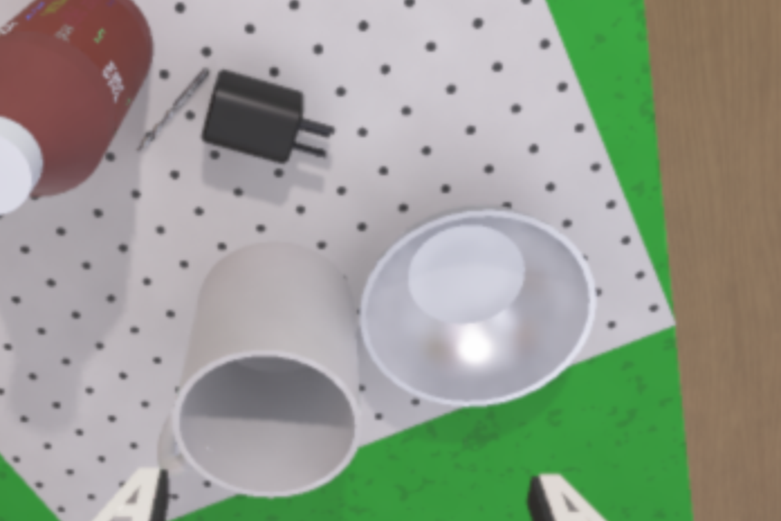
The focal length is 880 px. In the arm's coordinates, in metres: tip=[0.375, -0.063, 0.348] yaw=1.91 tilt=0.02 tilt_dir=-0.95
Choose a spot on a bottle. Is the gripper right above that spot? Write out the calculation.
Bottle: pixel (43, 97)
Where the gripper would land: (329, 22)
Offset right in the image ≈ -0.100 m
Offset up in the image ≈ 0.003 m
Image right, in the arm's axes = (cos(yaw), sin(yaw)) = (cos(1.91), sin(1.91)) = (-0.333, 0.943)
Image up, in the arm's axes = (-sin(yaw), cos(yaw)) = (-0.943, -0.333)
Move = offset right × image right + offset up × image up = -0.100 × (-0.333, 0.943) + 0.003 × (-0.943, -0.333) = (0.030, -0.095) m
Target = tip + move = (0.375, -0.063) + (0.030, -0.095) = (0.405, -0.158) m
Length of the move = √(0.030² + (-0.095)²) = 0.100 m
Lined up (within 0.02 m)? 0.100 ≥ 0.02, so no
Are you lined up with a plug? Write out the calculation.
Plug: pixel (259, 117)
Where the gripper would land: (329, 22)
Offset right in the image ≈ -0.030 m
Offset up in the image ≈ -0.035 m
Image right, in the arm's axes = (cos(yaw), sin(yaw)) = (cos(1.91), sin(1.91)) = (-0.333, 0.943)
Image up, in the arm's axes = (-sin(yaw), cos(yaw)) = (-0.943, -0.333)
Move = offset right × image right + offset up × image up = -0.030 × (-0.333, 0.943) + (-0.035) × (-0.943, -0.333) = (0.043, -0.017) m
Target = tip + move = (0.375, -0.063) + (0.043, -0.017) = (0.418, -0.080) m
Length of the move = √(0.043² + (-0.017)²) = 0.046 m
Lined up (within 0.02 m)? 0.046 ≥ 0.02, so no
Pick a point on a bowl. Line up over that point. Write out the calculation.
Bowl: pixel (476, 306)
Where the gripper would land: (329, 22)
Offset right in the image ≈ 0.086 m
Offset up in the image ≈ -0.152 m
Image right, in the arm's axes = (cos(yaw), sin(yaw)) = (cos(1.91), sin(1.91)) = (-0.333, 0.943)
Image up, in the arm's axes = (-sin(yaw), cos(yaw)) = (-0.943, -0.333)
Move = offset right × image right + offset up × image up = 0.086 × (-0.333, 0.943) + (-0.152) × (-0.943, -0.333) = (0.115, 0.132) m
Target = tip + move = (0.375, -0.063) + (0.115, 0.132) = (0.490, 0.069) m
Length of the move = √(0.115² + 0.132²) = 0.175 m
Lined up before moving (within 0.02 m)? 0.175 ≥ 0.02, so no
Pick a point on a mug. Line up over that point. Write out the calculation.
Mug: pixel (263, 398)
Where the gripper would land: (329, 22)
Offset right in the image ≈ -0.028 m
Offset up in the image ≈ -0.200 m
Image right, in the arm's axes = (cos(yaw), sin(yaw)) = (cos(1.91), sin(1.91)) = (-0.333, 0.943)
Image up, in the arm's axes = (-sin(yaw), cos(yaw)) = (-0.943, -0.333)
Move = offset right × image right + offset up × image up = -0.028 × (-0.333, 0.943) + (-0.200) × (-0.943, -0.333) = (0.198, 0.040) m
Target = tip + move = (0.375, -0.063) + (0.198, 0.040) = (0.573, -0.023) m
Length of the move = √(0.198² + 0.040²) = 0.202 m
Lined up before moving (within 0.02 m)? 0.202 ≥ 0.02, so no
